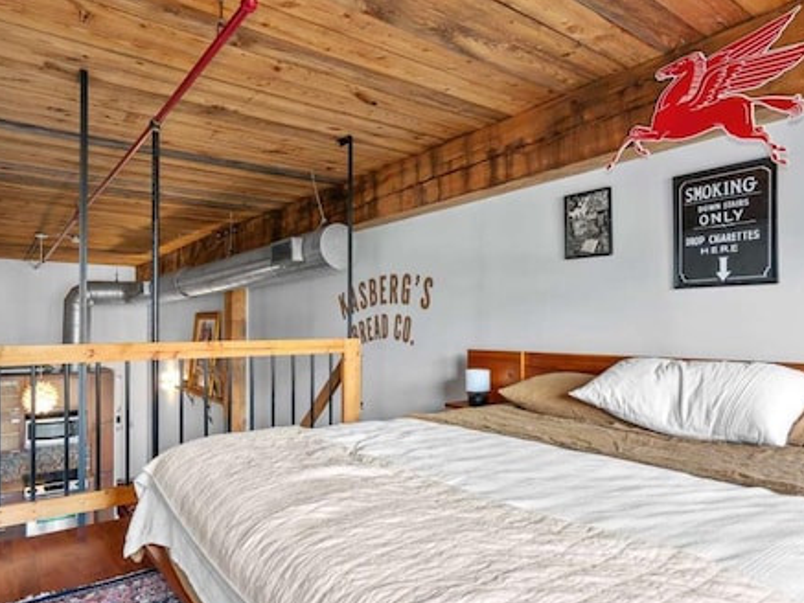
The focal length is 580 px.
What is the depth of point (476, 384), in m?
3.22
